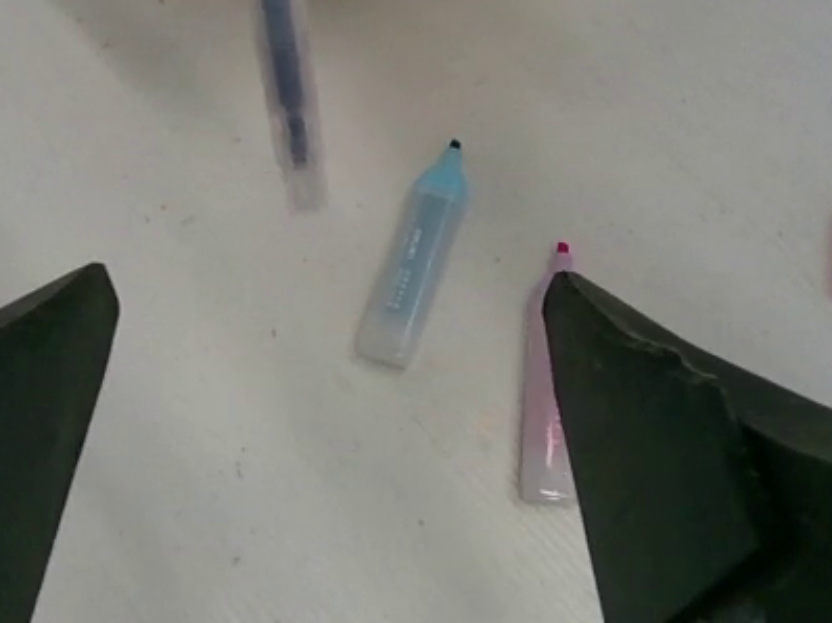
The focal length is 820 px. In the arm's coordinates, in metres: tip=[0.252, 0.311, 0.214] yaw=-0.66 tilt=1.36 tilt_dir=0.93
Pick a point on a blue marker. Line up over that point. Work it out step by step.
Blue marker: pixel (400, 302)
Where the gripper would land: (391, 463)
Offset right in the picture ~ 0.006 m
Offset up in the picture ~ 0.061 m
Picture right, in the arm's axes = (cos(yaw), sin(yaw)) = (cos(-0.66), sin(-0.66)) = (0.790, -0.613)
Picture up, in the arm's axes = (-sin(yaw), cos(yaw)) = (0.613, 0.790)
Move = offset right * picture right + offset up * picture up = 0.006 * (0.790, -0.613) + 0.061 * (0.613, 0.790) = (0.042, 0.045) m
Target = tip + move = (0.252, 0.311) + (0.042, 0.045) = (0.294, 0.356) m
Length of the move = sqrt(0.042**2 + 0.045**2) = 0.062 m
Already lined up (within 0.02 m)? 0.062 >= 0.02, so no
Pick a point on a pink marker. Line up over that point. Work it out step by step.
Pink marker: pixel (544, 469)
Where the gripper would land: (391, 463)
Offset right in the picture ~ 0.058 m
Offset up in the picture ~ -0.004 m
Picture right, in the arm's axes = (cos(yaw), sin(yaw)) = (cos(-0.66), sin(-0.66)) = (0.790, -0.613)
Picture up, in the arm's axes = (-sin(yaw), cos(yaw)) = (0.613, 0.790)
Move = offset right * picture right + offset up * picture up = 0.058 * (0.790, -0.613) + (-0.004) * (0.613, 0.790) = (0.043, -0.039) m
Target = tip + move = (0.252, 0.311) + (0.043, -0.039) = (0.295, 0.272) m
Length of the move = sqrt(0.043**2 + (-0.039)**2) = 0.058 m
Already lined up (within 0.02 m)? 0.058 >= 0.02, so no
